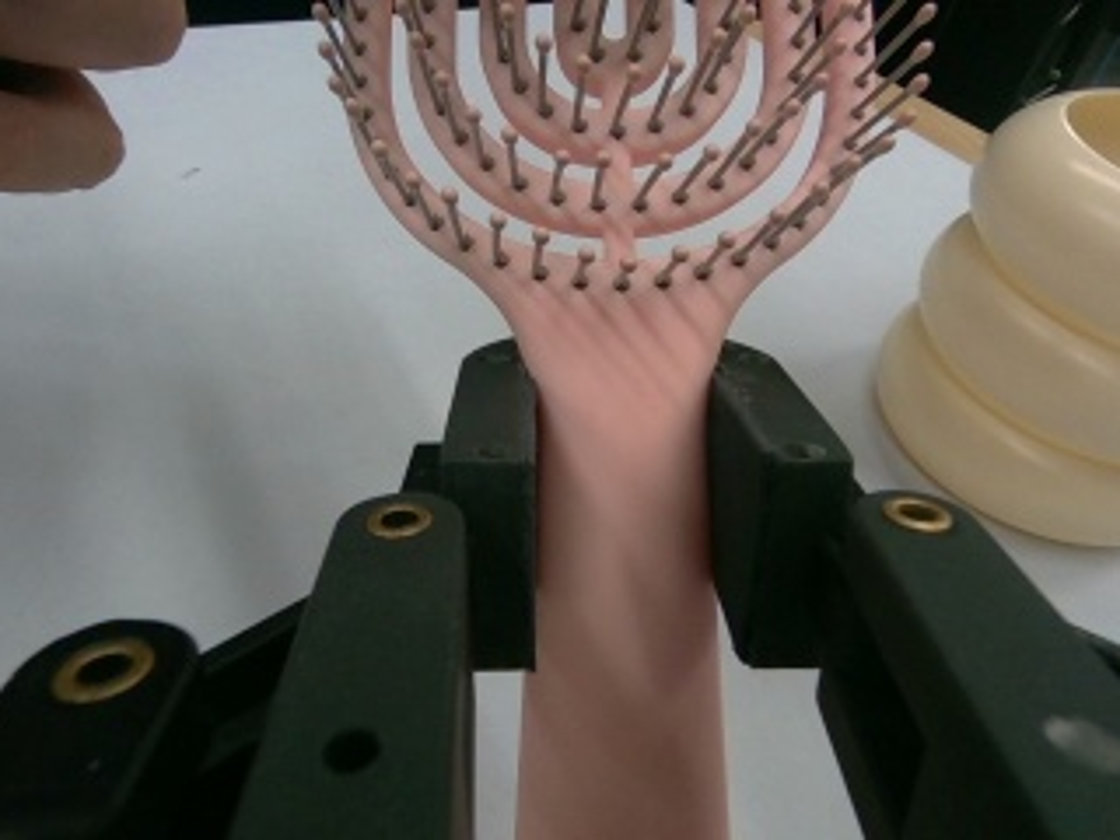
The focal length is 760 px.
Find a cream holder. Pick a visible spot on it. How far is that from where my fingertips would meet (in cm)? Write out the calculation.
Where the fingertips would meet: at (618, 463), depth ≈ 11.2 cm
Cream holder: at (1093, 355), depth ≈ 18.3 cm
Ahead = object depth − fingertip depth = 18.3 − 11.2 = 7.1 cm
Right of the fingertips ≈ 12.1 cm
Down from the fingertips ≈ -2.2 cm
Total distance = √(ahead² + right² + down²) = √(7.1² + 12.1² + (-2.2)²) = 14.2 cm
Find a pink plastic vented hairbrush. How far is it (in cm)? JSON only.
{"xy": [603, 173], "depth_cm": 9.8}
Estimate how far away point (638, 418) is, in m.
0.097
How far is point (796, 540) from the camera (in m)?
0.081
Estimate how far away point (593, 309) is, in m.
0.099
